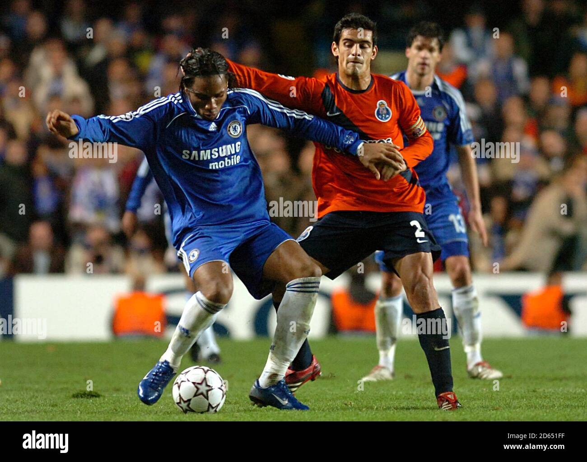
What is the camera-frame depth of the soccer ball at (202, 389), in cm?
611.7
